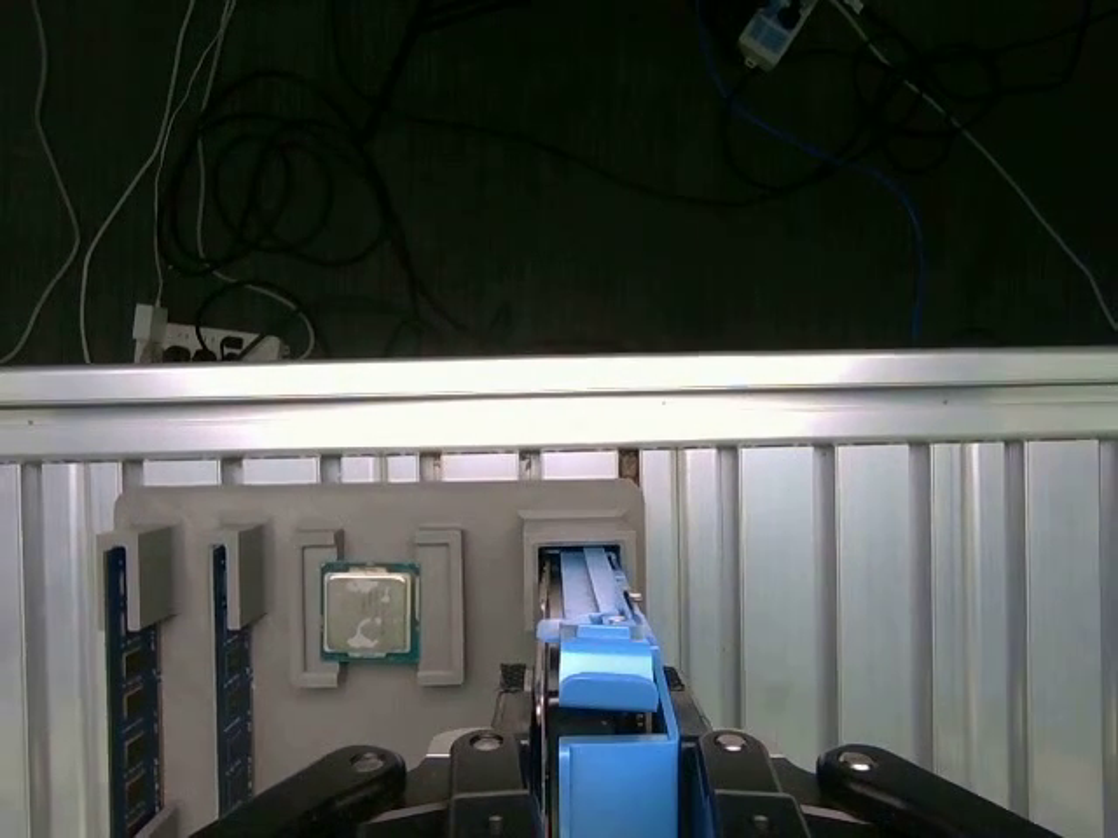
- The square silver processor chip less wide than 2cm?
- no
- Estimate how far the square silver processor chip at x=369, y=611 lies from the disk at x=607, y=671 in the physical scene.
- approx 15.5cm
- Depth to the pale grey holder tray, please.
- The depth is 27.0cm.
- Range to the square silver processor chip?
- Estimated at 25.7cm.
